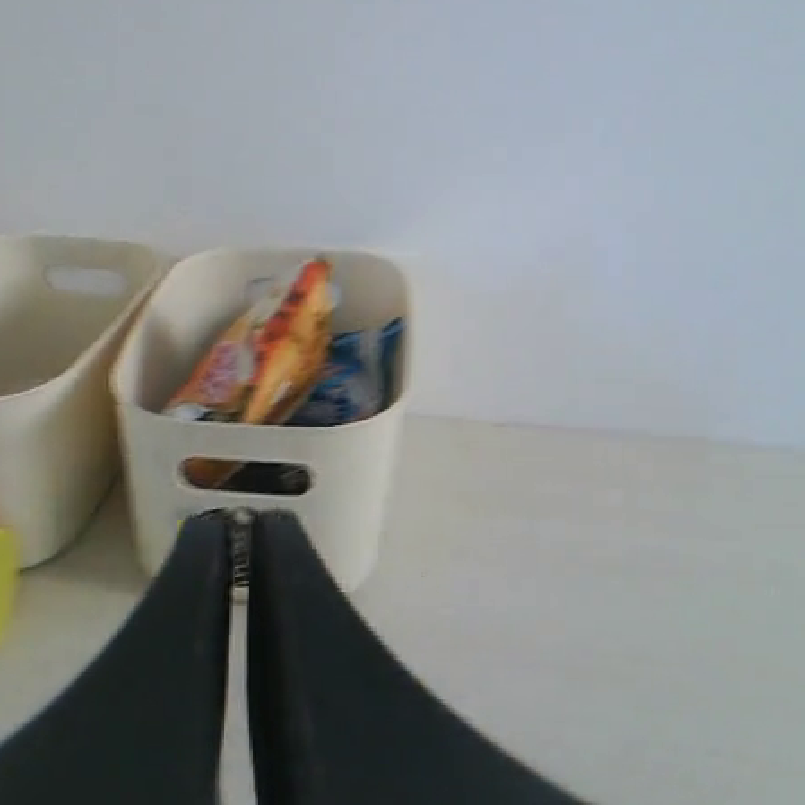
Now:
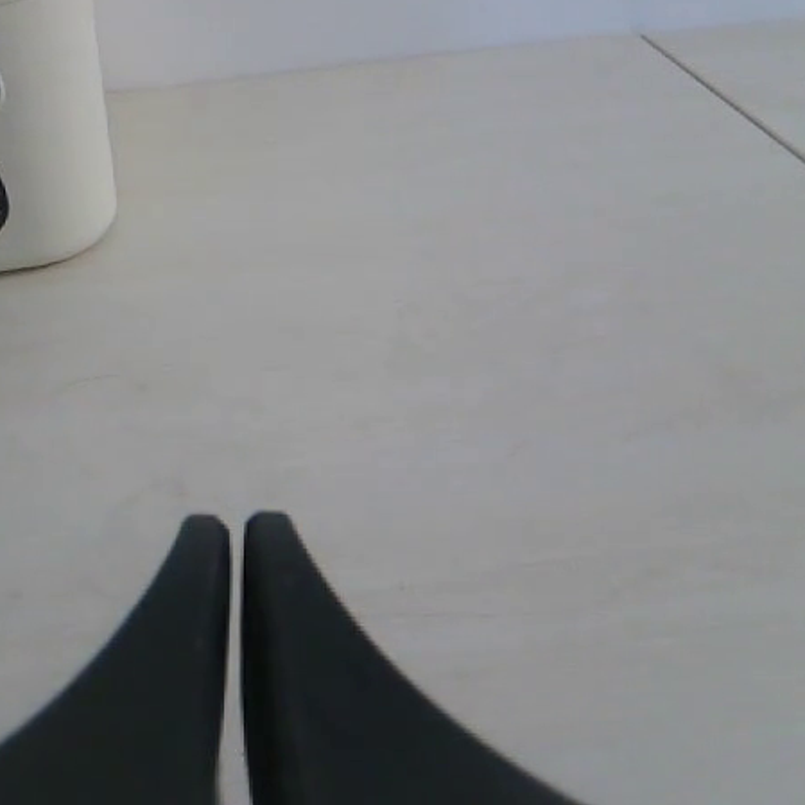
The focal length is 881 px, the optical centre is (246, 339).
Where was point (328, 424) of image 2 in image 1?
out of view
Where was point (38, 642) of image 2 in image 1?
out of view
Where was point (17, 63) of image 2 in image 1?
[332, 469]
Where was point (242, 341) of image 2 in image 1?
hidden
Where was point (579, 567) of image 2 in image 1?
out of view
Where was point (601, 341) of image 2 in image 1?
out of view
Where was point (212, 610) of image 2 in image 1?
on the gripper
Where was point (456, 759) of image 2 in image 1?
on the gripper
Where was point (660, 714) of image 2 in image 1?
out of view
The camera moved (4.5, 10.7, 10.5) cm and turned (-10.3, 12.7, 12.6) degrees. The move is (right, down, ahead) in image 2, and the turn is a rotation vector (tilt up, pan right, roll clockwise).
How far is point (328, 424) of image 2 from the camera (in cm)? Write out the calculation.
Same point in image 1: out of view, so can't triangulate
Depth by eye ~ 36.8 cm
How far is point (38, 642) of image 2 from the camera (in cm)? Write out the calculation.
Same point in image 1: out of view, so can't triangulate
Depth by eye ~ 29.7 cm
